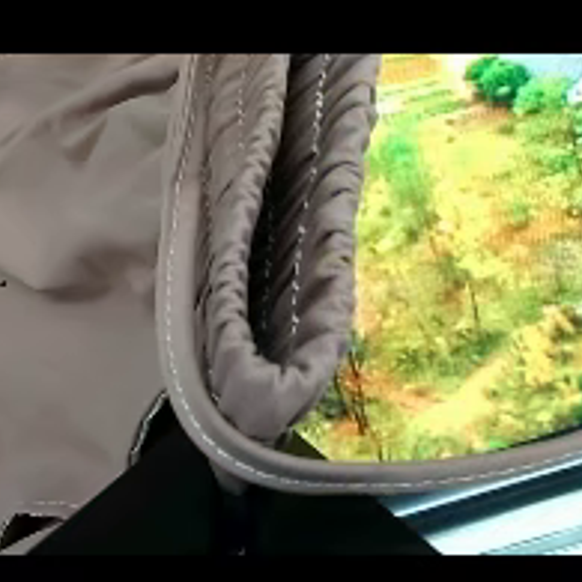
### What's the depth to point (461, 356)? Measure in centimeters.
30.9cm

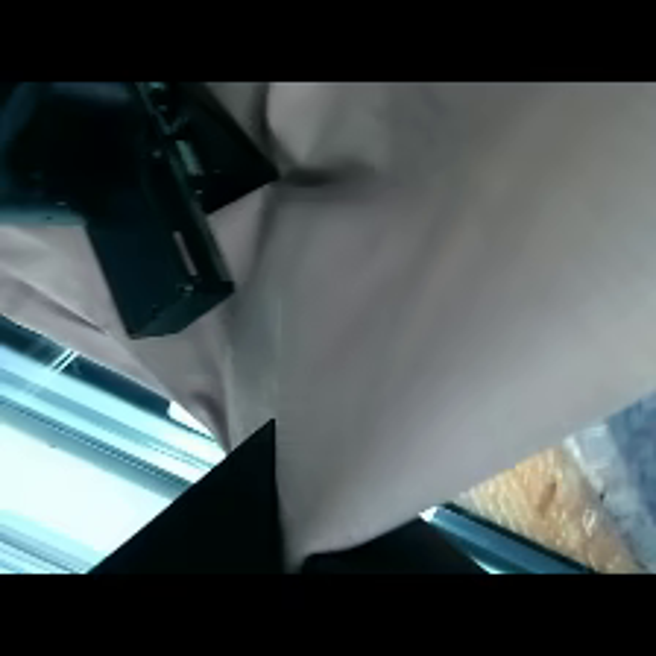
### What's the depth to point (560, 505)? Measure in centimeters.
38.2cm

